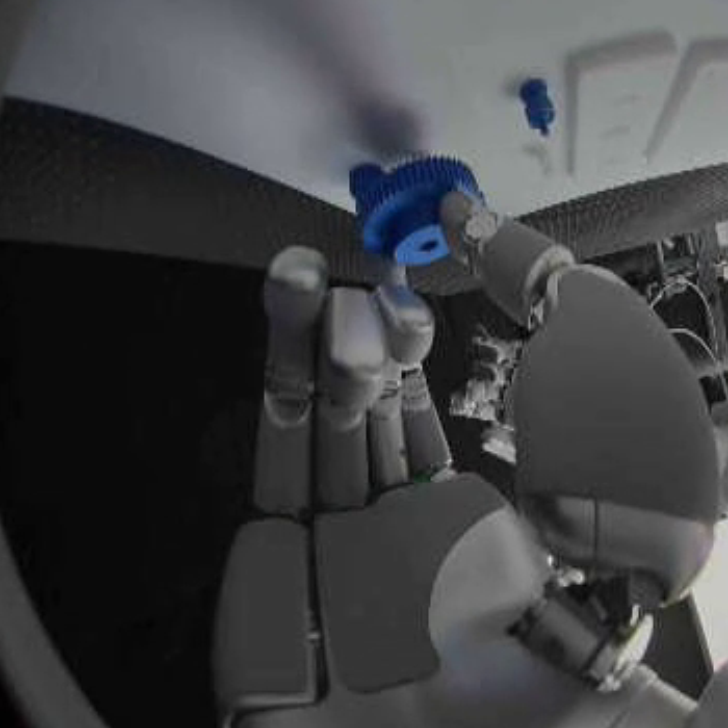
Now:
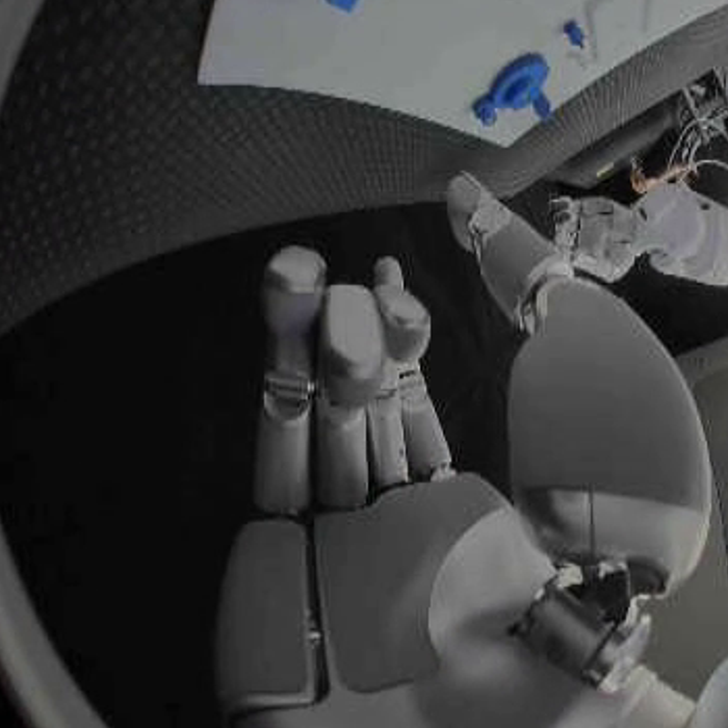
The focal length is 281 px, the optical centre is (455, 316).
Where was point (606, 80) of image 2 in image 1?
[577, 206]
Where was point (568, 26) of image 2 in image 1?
[531, 87]
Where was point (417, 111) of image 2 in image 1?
[240, 162]
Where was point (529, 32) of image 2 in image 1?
[444, 69]
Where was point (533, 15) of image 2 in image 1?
[451, 31]
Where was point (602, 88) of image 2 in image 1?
[570, 214]
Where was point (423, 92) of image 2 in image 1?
[239, 133]
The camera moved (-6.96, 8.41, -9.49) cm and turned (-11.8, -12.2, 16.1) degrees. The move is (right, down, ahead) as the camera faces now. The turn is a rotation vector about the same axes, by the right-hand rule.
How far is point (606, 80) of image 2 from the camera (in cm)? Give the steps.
Match in image 1: (577, 206)
Lens distortion: too large to triangulate
Depth by eye ≈ 31.9 cm
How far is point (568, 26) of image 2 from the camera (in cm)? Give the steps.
Match in image 1: (531, 87)
Lens distortion: too large to triangulate
Depth by eye ≈ 17.8 cm
